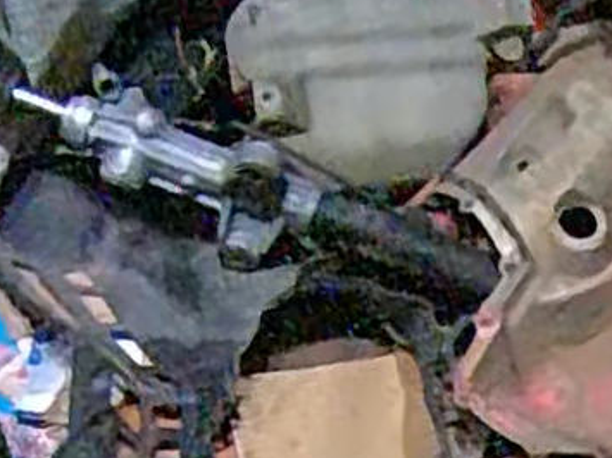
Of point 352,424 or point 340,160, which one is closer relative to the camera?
point 352,424

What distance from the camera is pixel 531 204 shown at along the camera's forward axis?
1008 mm

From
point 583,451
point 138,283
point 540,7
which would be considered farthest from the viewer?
point 540,7

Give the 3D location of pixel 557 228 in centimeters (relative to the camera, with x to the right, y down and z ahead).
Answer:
(21.6, -0.1, 99.5)

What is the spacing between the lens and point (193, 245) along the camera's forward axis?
1.05 meters

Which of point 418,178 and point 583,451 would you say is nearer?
point 583,451

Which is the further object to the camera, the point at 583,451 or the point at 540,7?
the point at 540,7

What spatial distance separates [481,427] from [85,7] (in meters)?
0.50

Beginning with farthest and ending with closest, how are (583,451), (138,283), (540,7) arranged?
(540,7)
(138,283)
(583,451)

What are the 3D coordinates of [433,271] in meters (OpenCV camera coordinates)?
(0.112, 0.037, 1.028)

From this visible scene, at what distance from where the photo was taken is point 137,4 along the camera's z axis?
1054 millimetres

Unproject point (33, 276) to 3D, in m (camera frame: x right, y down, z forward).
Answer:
(-0.247, 0.043, 1.081)

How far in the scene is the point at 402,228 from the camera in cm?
103.5

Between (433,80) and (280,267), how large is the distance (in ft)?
0.79

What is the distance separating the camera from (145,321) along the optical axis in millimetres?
1067

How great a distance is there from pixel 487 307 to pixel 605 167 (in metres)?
0.16

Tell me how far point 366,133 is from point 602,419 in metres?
0.34

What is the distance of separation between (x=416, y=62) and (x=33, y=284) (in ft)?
1.34

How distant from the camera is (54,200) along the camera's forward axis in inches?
41.20

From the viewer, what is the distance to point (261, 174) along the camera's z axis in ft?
3.33

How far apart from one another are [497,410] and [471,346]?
5.9 centimetres

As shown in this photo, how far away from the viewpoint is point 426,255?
3.380ft

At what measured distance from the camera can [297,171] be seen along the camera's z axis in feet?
3.36
